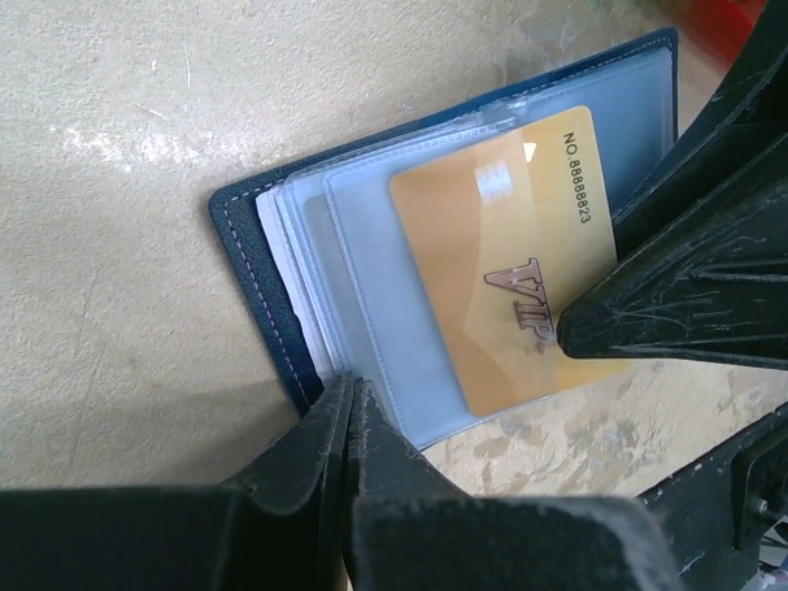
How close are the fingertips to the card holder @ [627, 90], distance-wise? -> Approx. 12 cm
